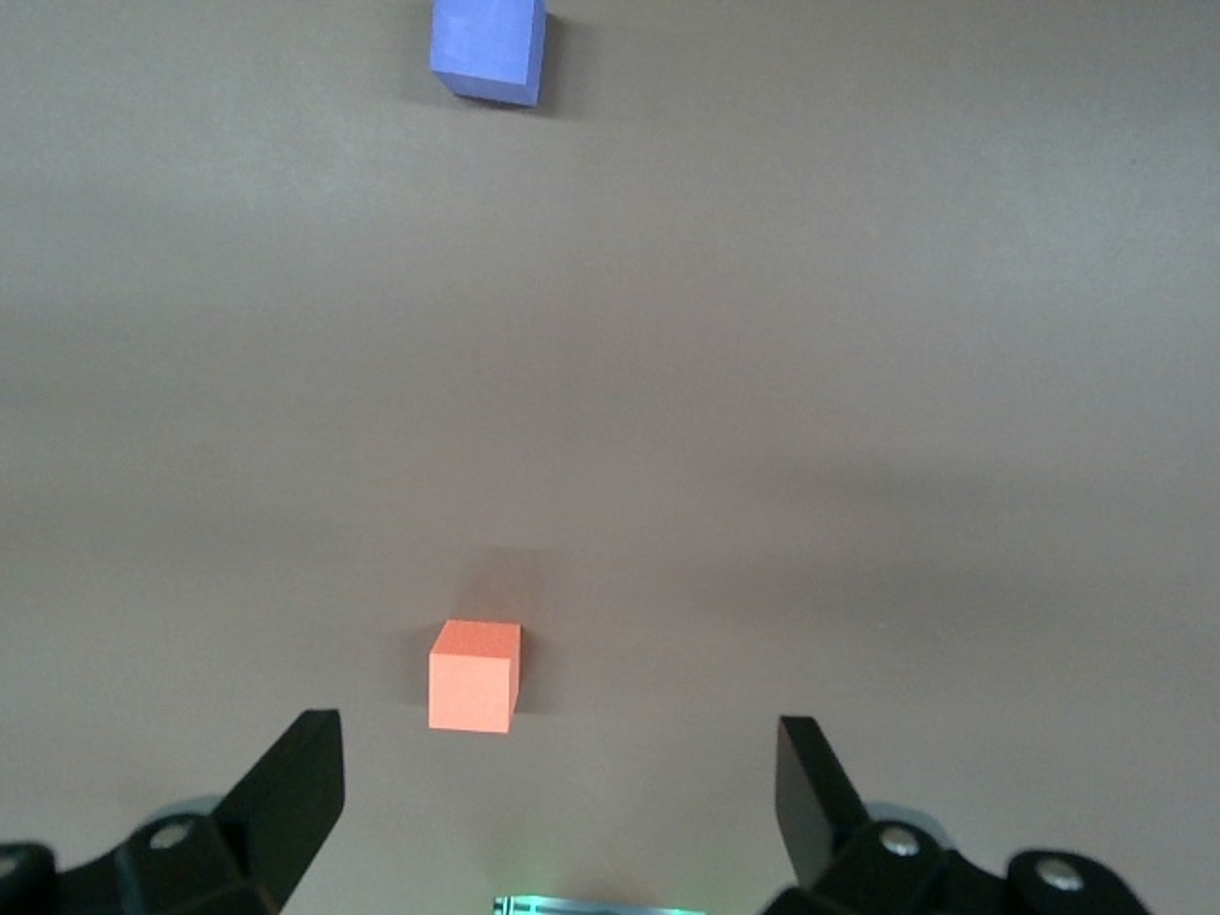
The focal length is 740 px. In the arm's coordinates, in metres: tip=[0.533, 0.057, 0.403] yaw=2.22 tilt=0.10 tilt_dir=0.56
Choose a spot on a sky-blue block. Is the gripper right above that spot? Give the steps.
Sky-blue block: pixel (488, 42)
Going straight down, the gripper lands at: (599, 421)
Gap right in the image ≈ -0.061 m
Gap up in the image ≈ 0.244 m
Image right, in the arm's axes = (cos(yaw), sin(yaw)) = (cos(2.22), sin(2.22)) = (-0.605, 0.797)
Image up, in the arm's axes = (-sin(yaw), cos(yaw)) = (-0.797, -0.605)
Move = gap right × image right + gap up × image up = -0.061 × (-0.605, 0.797) + 0.244 × (-0.797, -0.605) = (-0.158, -0.196) m
Goal = tip + move = (0.533, 0.057) + (-0.158, -0.196) = (0.375, -0.139) m
Length of the move = √((-0.158)² + (-0.196)²) = 0.252 m
Lined up (within 0.02 m)? 0.252 ≥ 0.02, so no
